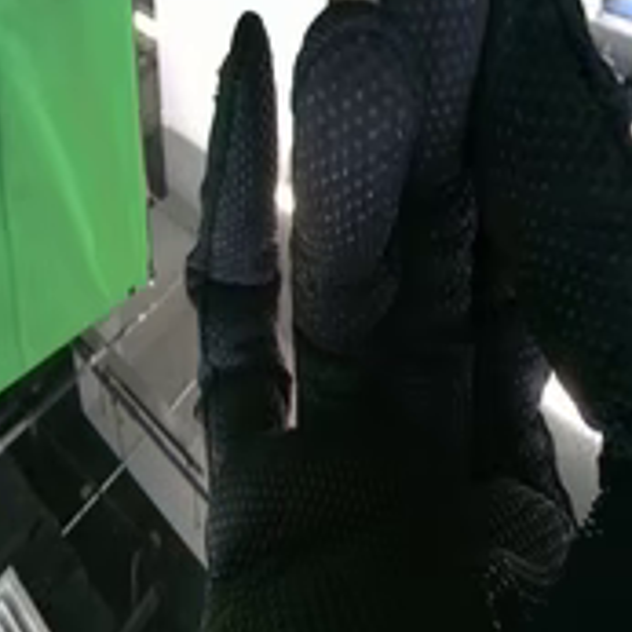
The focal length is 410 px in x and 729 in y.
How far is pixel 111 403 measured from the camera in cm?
290.0

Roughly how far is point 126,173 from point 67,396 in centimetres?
202.2

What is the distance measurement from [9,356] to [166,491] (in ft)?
5.536

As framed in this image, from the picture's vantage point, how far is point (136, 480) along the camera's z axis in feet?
9.805

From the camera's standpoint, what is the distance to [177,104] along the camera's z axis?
3498mm

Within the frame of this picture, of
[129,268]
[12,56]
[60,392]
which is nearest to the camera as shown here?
[12,56]

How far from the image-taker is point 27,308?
1.280 metres

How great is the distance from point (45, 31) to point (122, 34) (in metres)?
0.217

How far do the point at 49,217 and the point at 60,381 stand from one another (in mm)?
1905

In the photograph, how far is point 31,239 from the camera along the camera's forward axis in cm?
122.6

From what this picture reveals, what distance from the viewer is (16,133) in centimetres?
112.4

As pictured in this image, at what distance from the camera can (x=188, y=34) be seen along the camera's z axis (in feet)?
10.634

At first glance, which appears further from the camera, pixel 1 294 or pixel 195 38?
pixel 195 38

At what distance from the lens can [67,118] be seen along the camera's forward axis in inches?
47.77

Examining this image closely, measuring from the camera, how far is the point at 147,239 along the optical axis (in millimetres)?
1560

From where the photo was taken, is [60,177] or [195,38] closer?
[60,177]

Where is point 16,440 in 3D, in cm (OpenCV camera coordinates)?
(-180.5, 41.9, 264.7)

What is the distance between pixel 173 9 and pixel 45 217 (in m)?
2.334

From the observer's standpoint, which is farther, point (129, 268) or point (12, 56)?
point (129, 268)

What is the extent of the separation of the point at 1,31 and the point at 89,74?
216 mm

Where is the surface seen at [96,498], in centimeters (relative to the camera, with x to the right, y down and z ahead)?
(-135.9, 63.8, 270.3)

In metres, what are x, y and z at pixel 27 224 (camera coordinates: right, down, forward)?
(-0.806, -0.146, 1.209)

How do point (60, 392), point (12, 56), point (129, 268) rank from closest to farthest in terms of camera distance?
point (12, 56) → point (129, 268) → point (60, 392)
